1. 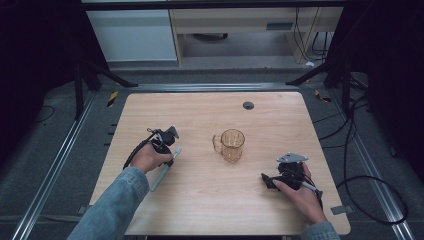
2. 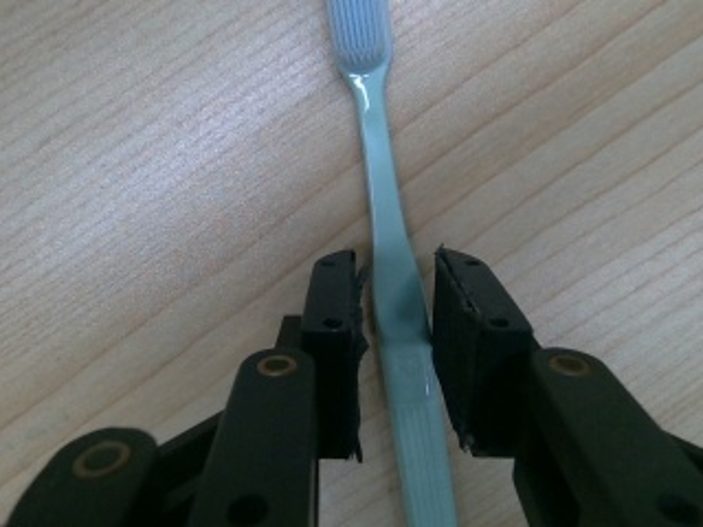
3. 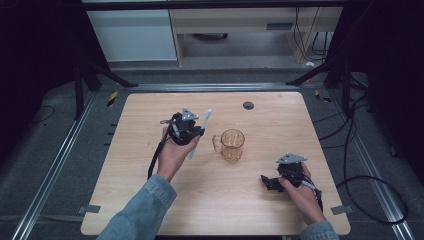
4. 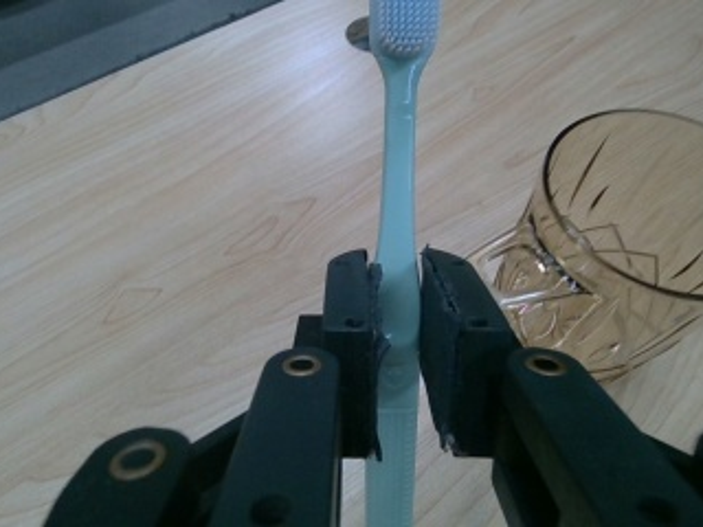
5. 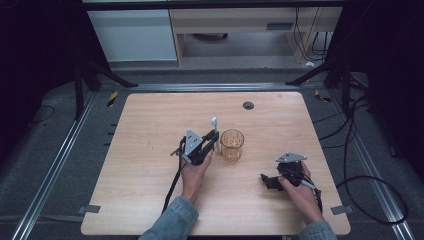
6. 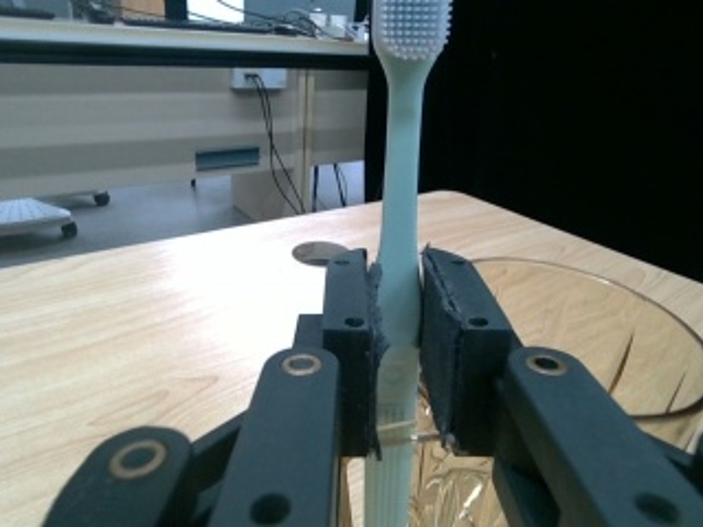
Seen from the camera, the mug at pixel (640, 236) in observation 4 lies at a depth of 0.208 m.
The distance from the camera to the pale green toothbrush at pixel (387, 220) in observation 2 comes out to 0.105 m.
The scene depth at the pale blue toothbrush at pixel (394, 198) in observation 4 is 0.097 m.
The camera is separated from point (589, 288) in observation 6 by 0.162 m.
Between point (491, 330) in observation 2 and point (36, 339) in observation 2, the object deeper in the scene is point (36, 339) in observation 2.
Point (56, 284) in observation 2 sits 0.110 m from the camera.
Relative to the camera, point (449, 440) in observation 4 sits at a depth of 0.083 m.
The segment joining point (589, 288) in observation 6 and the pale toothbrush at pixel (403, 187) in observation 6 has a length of 0.099 m.
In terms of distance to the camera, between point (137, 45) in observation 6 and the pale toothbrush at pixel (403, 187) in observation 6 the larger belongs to point (137, 45) in observation 6.
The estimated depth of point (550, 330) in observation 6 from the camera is 0.170 m.
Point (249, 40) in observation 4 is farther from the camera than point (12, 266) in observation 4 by 0.108 m.
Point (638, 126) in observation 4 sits 0.175 m from the camera.
